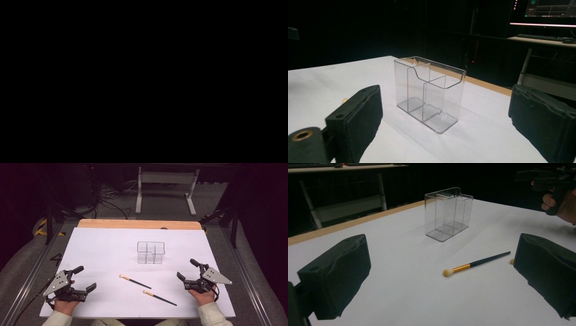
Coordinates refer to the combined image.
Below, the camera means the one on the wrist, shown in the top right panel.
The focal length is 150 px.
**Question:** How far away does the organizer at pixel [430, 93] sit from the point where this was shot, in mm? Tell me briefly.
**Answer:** The organizer at pixel [430, 93] sits about 234 millimetres away.

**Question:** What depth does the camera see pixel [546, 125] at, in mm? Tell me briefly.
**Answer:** About 67 millimetres.

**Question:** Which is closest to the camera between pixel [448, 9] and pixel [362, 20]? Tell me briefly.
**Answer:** Should be pixel [362, 20].

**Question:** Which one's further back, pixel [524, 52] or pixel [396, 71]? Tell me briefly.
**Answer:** Pixel [524, 52] is more distant.

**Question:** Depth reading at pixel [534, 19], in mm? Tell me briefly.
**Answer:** Depth: 1354 millimetres.

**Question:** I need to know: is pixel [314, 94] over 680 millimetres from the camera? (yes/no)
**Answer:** no

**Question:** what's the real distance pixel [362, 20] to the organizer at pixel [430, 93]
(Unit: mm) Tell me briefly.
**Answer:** Roughly 1135 millimetres.

